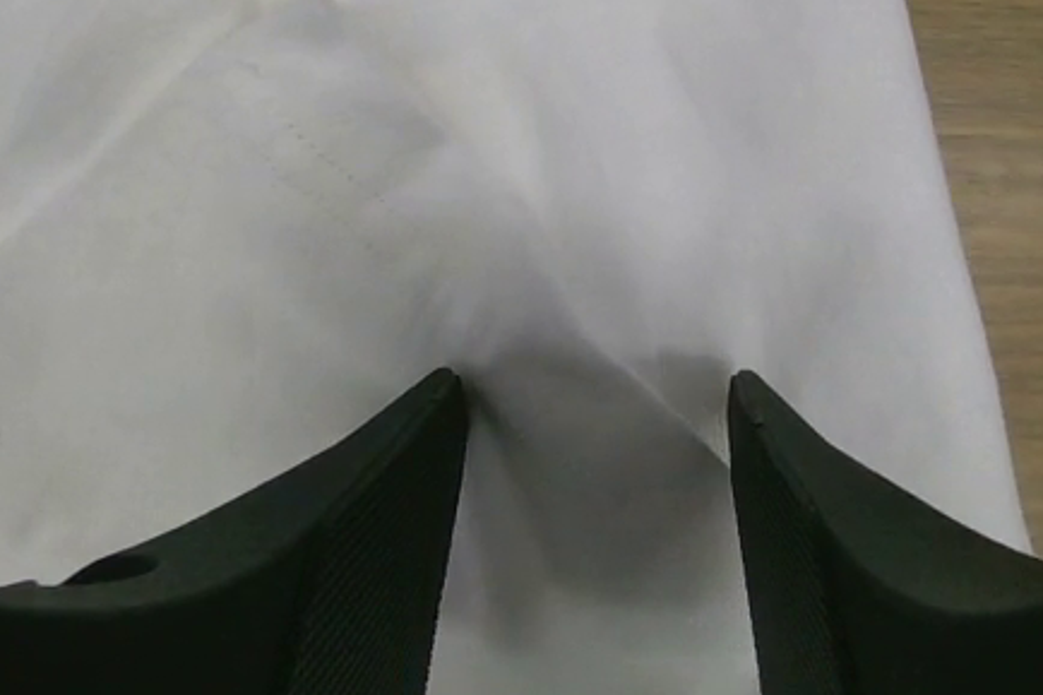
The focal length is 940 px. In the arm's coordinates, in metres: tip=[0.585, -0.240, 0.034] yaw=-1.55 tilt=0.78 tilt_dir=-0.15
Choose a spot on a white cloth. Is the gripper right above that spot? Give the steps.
White cloth: pixel (332, 42)
Where the gripper would land: (589, 386)
Gap right in the picture ≈ -0.038 m
Gap up in the picture ≈ 0.055 m
Picture right, in the arm's axes = (cos(yaw), sin(yaw)) = (cos(-1.55), sin(-1.55)) = (0.021, -1.000)
Picture up, in the arm's axes = (-sin(yaw), cos(yaw)) = (1.000, 0.021)
Move = gap right × picture right + gap up × picture up = -0.038 × (0.021, -1.000) + 0.055 × (1.000, 0.021) = (0.054, 0.039) m
Goal = tip + move = (0.585, -0.240) + (0.054, 0.039) = (0.639, -0.201) m
Length of the move = √(0.054² + 0.039²) = 0.067 m
Lined up (within 0.02 m)? 0.067 ≥ 0.02, so no
